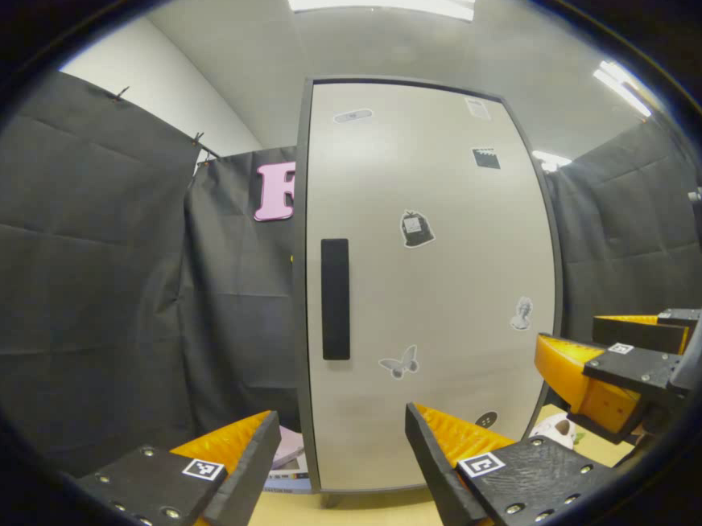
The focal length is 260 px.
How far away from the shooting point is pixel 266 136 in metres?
2.671

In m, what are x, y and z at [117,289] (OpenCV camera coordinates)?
(-0.811, 0.092, 0.620)

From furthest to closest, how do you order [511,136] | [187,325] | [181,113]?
[181,113]
[187,325]
[511,136]

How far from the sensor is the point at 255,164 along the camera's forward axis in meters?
1.171

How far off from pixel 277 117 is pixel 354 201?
275.5cm

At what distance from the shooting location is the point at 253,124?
2.389m

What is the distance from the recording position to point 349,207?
323 millimetres

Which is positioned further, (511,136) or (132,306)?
(132,306)

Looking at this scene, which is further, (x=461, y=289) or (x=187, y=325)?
(x=187, y=325)

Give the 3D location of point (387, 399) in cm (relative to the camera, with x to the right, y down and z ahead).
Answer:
(5.1, 20.1, 29.1)

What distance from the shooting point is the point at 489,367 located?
30.2 cm

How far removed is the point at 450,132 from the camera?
353 millimetres

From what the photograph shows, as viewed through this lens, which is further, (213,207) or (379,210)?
(213,207)

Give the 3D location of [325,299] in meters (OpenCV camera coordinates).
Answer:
(-0.030, 0.050, 0.303)

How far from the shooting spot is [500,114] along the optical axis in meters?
0.367

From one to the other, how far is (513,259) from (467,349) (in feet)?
0.526

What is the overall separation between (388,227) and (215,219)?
1.010m

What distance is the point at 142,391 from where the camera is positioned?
0.586m

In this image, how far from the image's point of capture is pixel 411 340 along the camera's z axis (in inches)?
11.90

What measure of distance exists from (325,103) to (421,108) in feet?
0.545

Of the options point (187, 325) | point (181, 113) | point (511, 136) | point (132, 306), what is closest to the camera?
point (511, 136)

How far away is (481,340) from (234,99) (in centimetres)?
290.0

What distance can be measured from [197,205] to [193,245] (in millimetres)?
239
